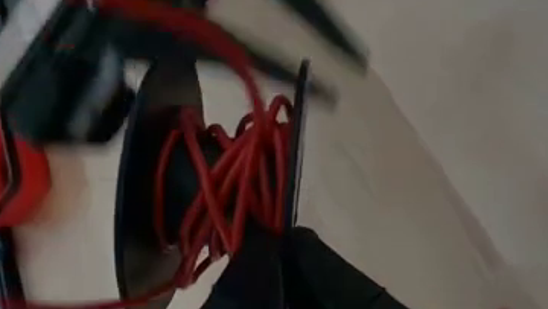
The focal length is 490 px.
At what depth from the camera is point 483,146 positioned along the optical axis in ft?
0.941

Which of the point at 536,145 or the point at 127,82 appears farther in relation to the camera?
the point at 536,145

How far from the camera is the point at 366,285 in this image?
0.077 m

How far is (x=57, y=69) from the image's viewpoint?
0.186 m

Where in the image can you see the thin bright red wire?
(223, 192)

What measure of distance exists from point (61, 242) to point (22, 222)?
0.094 metres

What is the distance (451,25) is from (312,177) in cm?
13.2

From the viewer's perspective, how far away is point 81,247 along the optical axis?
1.651 ft

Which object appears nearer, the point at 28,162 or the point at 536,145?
the point at 536,145

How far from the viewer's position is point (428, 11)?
0.316 meters

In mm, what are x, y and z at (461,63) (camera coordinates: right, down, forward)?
(111, -54, 300)

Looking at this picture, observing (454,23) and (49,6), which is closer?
(454,23)

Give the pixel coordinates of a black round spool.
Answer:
(137,191)

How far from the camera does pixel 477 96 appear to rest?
0.292 m

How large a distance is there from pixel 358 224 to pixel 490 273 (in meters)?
0.084

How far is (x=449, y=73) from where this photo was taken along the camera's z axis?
0.303 m

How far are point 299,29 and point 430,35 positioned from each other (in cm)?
10.1

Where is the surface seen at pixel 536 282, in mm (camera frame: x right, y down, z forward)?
(137, 67, 262)

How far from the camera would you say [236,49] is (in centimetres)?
18.4
